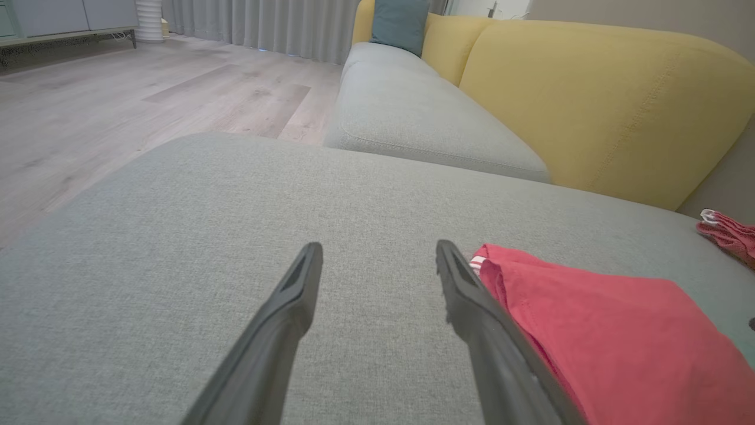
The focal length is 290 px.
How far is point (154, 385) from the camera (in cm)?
15.6
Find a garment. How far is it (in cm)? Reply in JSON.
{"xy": [649, 368], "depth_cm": 18.0}
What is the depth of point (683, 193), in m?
0.67
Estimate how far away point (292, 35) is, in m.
3.19
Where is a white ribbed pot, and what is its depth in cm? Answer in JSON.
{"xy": [153, 27], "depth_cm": 245.8}
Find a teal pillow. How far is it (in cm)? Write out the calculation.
Position in the image: (399, 18)
Edge pixels: (373, 20), (424, 28)
Size in the image = sqrt((424 - 373)**2 + (28 - 20)**2) = 52 px
Actual size ~ 42.9 cm
Distance from the camera = focal length * actual size / size in the image = 290 * 42.9 / 52 = 239.2 cm
